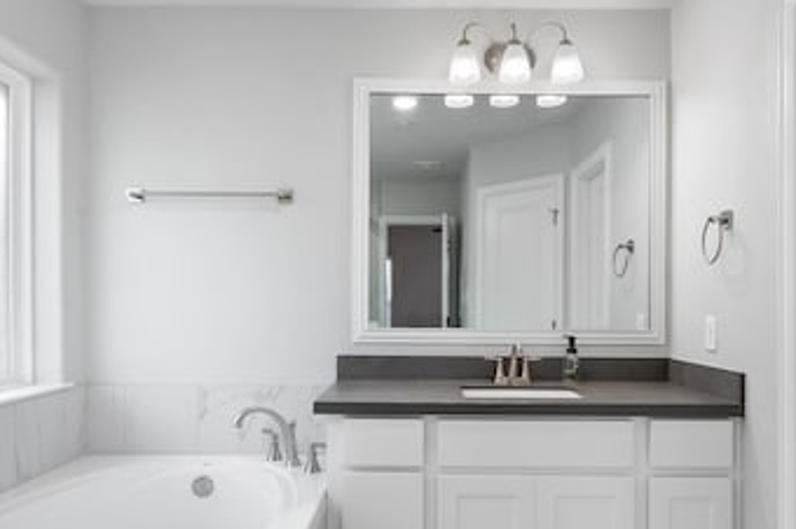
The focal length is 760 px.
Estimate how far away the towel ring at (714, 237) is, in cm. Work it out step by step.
Endpoints: (729, 209), (705, 263)
Real size ~ 19.2 cm
Size in the image = sqrt((729 - 705)**2 + (263 - 209)**2) = 59 px
Depth = focal length * real size / size in the image = 760 * 19.2 / 59 = 247.3 cm
